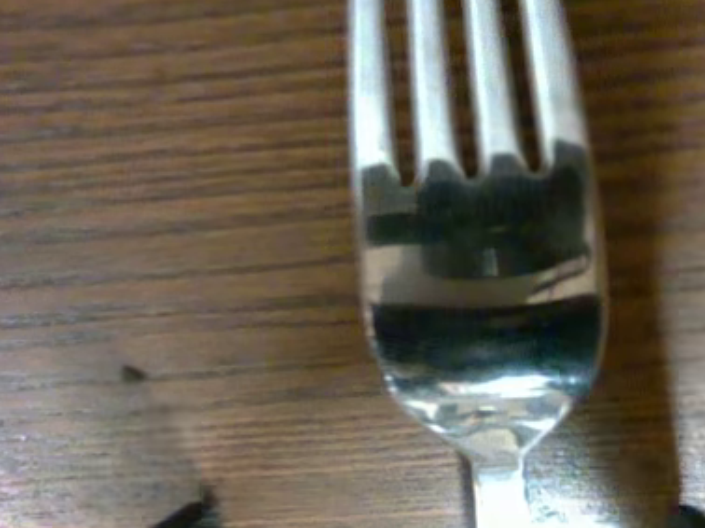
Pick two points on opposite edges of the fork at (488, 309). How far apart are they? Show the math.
Physical size ≈ 2.7 cm
Edge pixels: (365, 319), (604, 301)
Apparent size = √((604 - 365)² + (319 - 301)²) = 240 px
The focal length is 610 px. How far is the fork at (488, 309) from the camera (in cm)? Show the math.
Distance from the camera = focal length · physical size / apparent size = 610 · 2.7 / 240 = 6.9 cm
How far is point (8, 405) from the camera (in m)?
0.090
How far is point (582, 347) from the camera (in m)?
0.068
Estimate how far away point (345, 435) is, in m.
0.092
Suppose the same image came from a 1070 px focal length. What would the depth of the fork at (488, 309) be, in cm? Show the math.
Distance from the camera = focal length · physical size / apparent size = 1070 · 2.7 / 240 = 12.0 cm
